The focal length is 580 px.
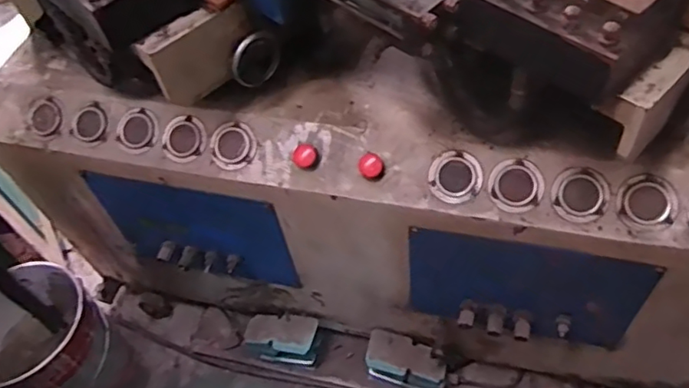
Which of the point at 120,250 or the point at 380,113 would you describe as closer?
the point at 380,113

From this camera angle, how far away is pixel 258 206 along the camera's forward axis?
112.2cm

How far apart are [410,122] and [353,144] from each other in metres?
0.108

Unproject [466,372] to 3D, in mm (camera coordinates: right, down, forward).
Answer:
(317, 460, 1480)

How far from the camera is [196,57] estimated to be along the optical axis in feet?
3.109

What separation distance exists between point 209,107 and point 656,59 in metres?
0.751

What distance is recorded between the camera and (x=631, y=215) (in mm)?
897

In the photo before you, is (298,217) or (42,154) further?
(42,154)

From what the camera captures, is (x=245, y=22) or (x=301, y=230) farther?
(x=301, y=230)

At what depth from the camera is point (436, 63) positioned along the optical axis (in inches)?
36.60

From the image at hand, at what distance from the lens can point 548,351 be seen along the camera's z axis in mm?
1288

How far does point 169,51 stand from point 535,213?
640mm

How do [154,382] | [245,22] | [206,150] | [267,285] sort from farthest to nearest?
1. [154,382]
2. [267,285]
3. [206,150]
4. [245,22]

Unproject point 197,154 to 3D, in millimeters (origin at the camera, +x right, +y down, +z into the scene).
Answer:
(-276, -74, 1092)

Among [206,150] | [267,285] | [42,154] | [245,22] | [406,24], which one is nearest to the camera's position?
[406,24]

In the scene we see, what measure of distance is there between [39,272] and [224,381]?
55.3cm

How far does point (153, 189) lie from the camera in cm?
119.8

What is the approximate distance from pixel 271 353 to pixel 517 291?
661mm

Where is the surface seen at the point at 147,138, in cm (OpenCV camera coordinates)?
(-37.5, -10.6, 111.2)

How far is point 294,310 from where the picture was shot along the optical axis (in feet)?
4.889

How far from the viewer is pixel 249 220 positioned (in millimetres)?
1183

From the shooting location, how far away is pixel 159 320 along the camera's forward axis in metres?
1.717

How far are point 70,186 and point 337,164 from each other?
2.288 feet
